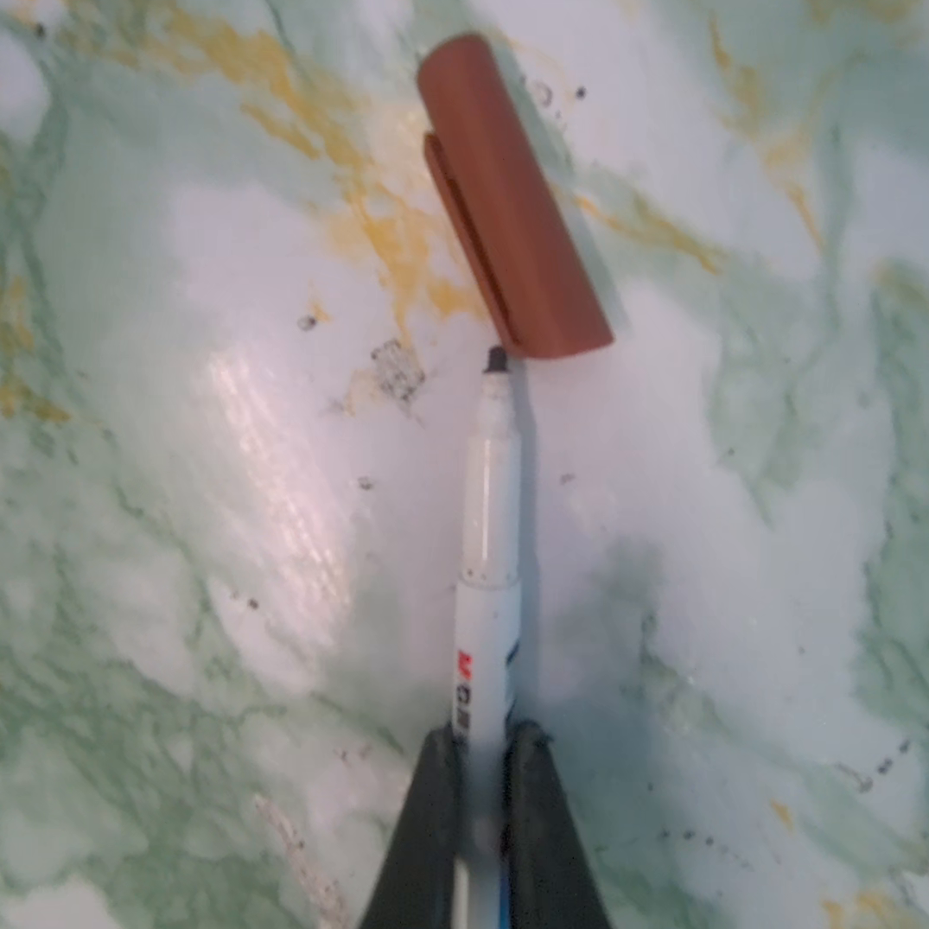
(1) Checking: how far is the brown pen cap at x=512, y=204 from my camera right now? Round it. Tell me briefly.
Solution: Looks like 3 inches.
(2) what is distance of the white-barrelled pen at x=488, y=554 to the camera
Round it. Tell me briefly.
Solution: Looks like 3 inches.
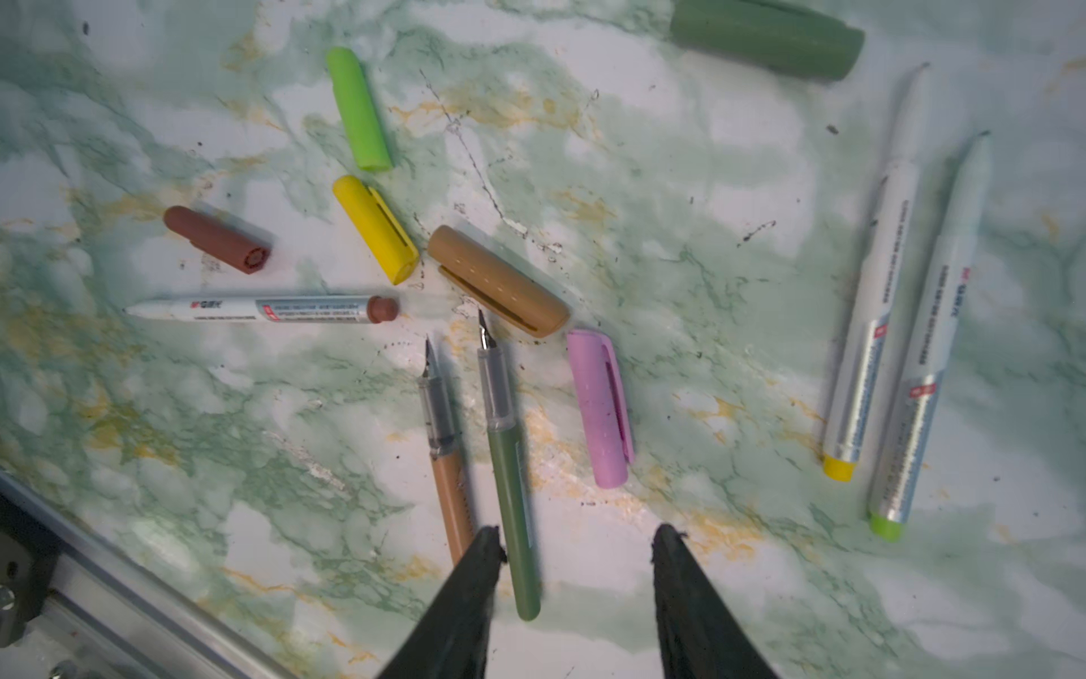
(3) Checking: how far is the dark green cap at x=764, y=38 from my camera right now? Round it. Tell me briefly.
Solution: Looks like 5 inches.
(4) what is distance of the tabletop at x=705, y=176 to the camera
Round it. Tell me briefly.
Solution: Looks like 5 inches.
